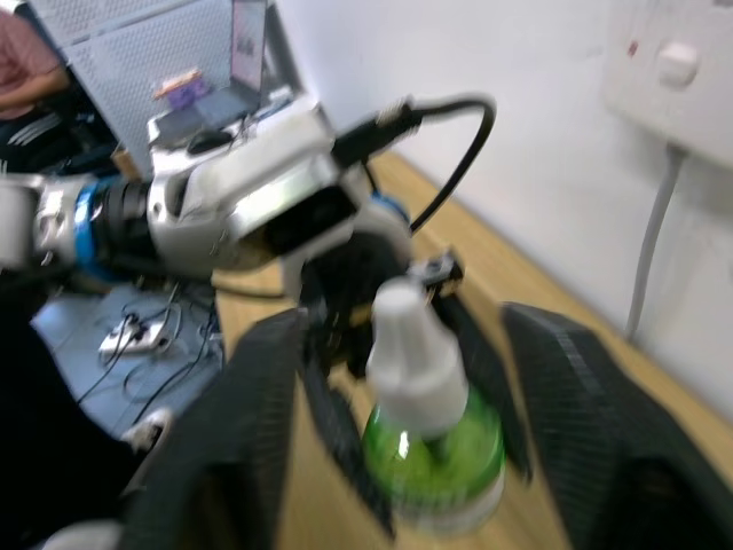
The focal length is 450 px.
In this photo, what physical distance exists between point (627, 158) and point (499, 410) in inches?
7.82

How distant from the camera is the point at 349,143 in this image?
0.151m

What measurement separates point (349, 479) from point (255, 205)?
0.088 metres

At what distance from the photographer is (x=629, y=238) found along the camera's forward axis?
0.291 meters

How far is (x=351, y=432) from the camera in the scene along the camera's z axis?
0.141 metres

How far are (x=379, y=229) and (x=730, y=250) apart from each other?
18.6cm

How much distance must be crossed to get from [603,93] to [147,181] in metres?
0.254

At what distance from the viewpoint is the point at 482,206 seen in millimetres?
473

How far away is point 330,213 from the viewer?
15.0cm

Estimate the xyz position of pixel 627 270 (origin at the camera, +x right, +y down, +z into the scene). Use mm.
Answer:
(179, -2, 306)

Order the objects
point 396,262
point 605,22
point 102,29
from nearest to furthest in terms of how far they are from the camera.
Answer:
point 396,262 → point 605,22 → point 102,29

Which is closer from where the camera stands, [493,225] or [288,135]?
[288,135]

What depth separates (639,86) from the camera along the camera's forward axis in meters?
0.213

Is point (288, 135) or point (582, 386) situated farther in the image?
point (288, 135)

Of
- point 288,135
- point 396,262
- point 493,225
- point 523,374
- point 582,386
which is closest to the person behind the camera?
point 582,386

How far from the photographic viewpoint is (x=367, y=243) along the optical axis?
0.613 feet

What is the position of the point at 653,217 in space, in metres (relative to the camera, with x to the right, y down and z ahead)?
(0.171, -0.034, 0.265)

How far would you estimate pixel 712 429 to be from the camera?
0.275 metres

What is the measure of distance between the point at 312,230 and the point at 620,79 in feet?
0.593

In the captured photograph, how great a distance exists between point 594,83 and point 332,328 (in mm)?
227

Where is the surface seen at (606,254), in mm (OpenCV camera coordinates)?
(172, -13, 319)

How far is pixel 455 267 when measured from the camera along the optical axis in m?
0.173

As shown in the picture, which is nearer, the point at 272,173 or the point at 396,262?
the point at 272,173
